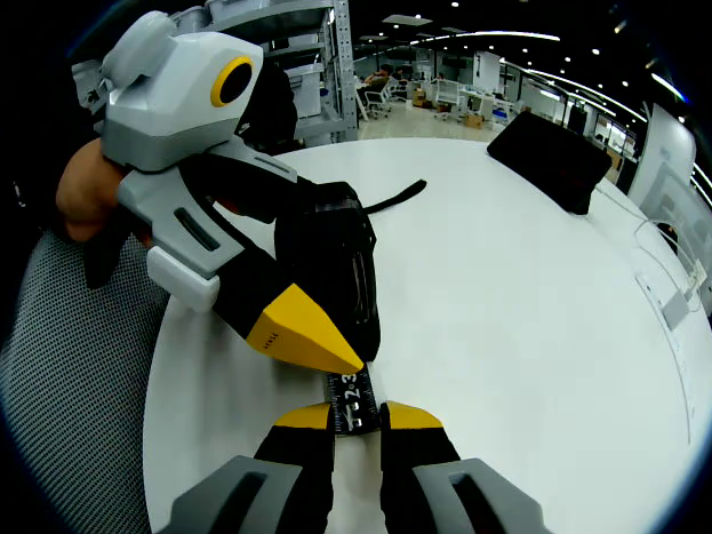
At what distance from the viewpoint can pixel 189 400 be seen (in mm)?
122

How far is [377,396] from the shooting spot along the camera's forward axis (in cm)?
12.6

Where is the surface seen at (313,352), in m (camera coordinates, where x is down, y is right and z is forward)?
(0.034, -0.017, 0.092)

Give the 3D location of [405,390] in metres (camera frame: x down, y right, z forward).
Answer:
(0.072, 0.029, 0.126)

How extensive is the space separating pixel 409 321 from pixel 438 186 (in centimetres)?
19.0

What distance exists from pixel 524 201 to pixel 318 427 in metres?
0.327

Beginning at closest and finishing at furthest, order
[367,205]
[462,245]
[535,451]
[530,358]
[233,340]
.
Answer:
[535,451]
[530,358]
[233,340]
[462,245]
[367,205]

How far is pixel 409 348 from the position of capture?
5.70 inches

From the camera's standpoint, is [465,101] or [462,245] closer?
[462,245]

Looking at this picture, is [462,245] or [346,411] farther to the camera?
[462,245]

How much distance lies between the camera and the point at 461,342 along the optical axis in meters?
0.143

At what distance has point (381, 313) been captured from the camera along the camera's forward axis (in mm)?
164

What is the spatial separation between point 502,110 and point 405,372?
15.131ft

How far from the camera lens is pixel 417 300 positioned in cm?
16.9

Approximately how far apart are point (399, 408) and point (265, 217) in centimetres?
14.3

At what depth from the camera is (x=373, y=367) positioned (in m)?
0.138

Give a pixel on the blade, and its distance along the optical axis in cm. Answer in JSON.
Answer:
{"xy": [348, 398], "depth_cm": 10.5}

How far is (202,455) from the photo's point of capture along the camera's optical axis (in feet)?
0.315
